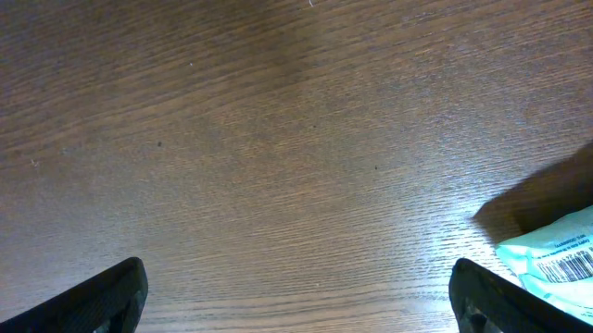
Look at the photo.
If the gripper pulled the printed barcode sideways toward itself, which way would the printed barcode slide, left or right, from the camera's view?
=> left
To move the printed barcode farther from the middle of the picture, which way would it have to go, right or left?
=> right
